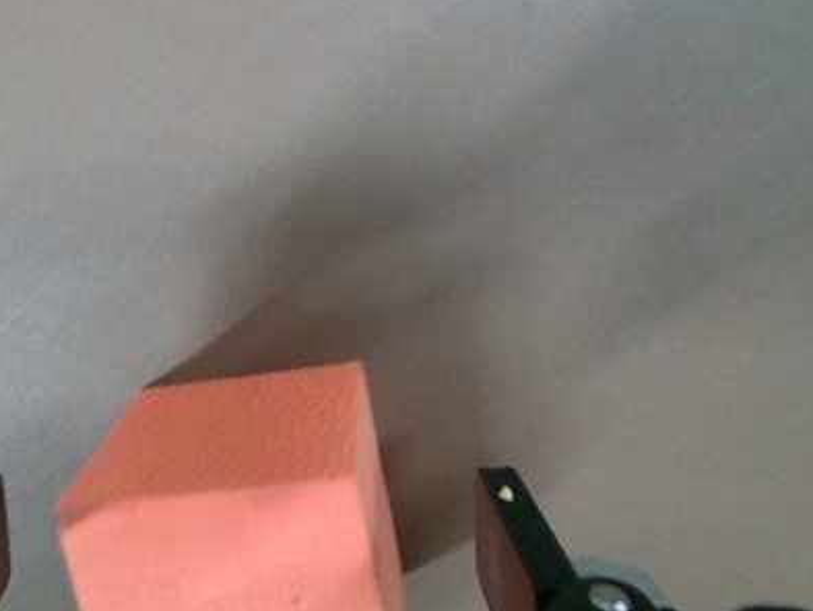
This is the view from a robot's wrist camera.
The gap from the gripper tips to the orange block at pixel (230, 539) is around 3 centimeters.
